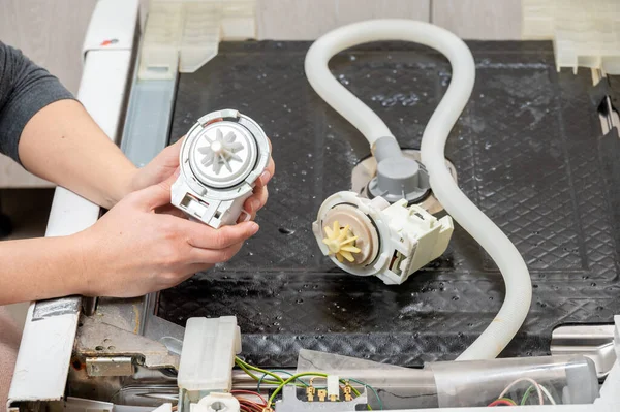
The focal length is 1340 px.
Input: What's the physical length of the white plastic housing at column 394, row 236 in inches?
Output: 3.9
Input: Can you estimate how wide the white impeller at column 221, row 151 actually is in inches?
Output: 1.2
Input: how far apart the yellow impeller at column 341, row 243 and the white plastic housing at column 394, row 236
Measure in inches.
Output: 1.5
